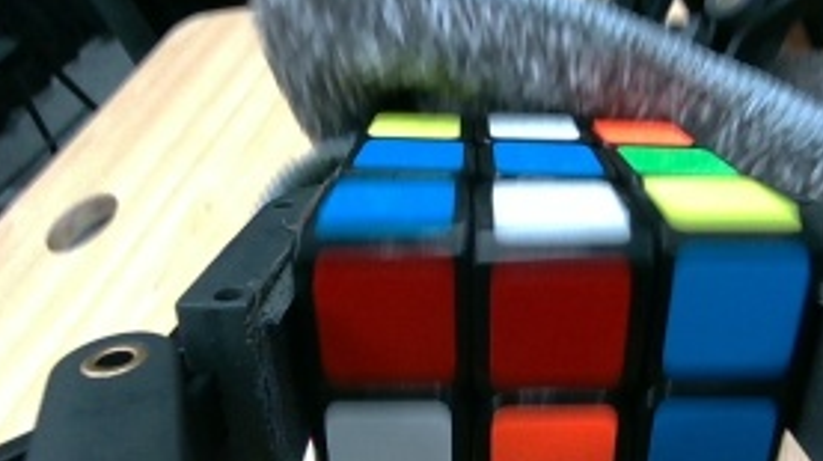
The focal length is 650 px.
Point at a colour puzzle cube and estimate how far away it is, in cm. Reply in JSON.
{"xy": [557, 272], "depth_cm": 7.2}
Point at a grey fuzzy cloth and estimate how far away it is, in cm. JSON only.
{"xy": [399, 10], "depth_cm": 11.0}
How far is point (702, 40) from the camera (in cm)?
13.4
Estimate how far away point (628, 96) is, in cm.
11.6
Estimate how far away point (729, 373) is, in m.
0.077
